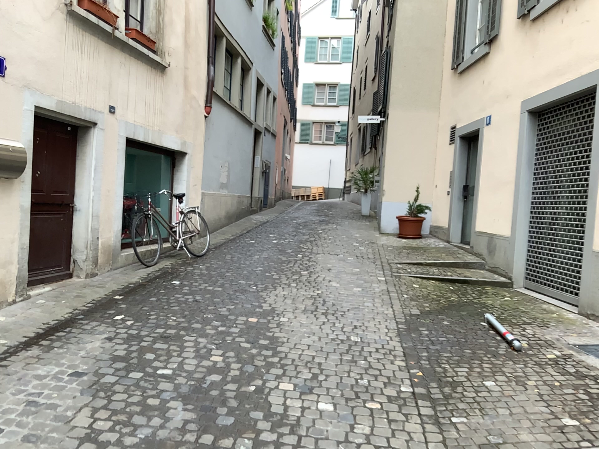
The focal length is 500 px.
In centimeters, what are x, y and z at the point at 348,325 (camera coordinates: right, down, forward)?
(49, 91, 455)

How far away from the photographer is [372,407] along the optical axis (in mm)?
3057

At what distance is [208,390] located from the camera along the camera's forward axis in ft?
10.2

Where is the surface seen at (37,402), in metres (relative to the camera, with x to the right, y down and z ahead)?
(-1.45, 1.00, 2.83)

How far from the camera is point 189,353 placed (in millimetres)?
3668

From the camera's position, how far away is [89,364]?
3346 mm

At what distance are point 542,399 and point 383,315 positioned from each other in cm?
187

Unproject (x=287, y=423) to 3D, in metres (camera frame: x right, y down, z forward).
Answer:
(-0.04, 1.11, 2.80)

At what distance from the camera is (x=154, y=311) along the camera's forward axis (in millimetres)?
4566

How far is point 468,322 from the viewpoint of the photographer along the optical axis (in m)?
4.75

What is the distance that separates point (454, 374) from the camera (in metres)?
3.56

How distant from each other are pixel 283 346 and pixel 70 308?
6.57 ft

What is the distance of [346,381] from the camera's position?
11.1 feet

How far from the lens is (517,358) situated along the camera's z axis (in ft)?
12.6
